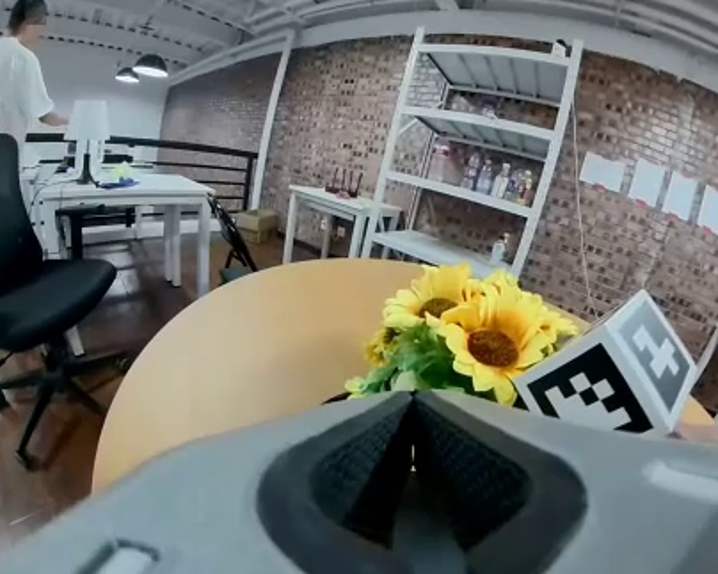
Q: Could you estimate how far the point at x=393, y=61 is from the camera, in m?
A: 2.037 m
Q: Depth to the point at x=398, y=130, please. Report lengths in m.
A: 1.521 m
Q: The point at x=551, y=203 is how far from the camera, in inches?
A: 61.2 in
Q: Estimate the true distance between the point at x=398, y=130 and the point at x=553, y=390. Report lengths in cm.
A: 175.6 cm
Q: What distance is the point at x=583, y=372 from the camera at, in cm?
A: 10.2 cm
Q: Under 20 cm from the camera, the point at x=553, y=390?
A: yes
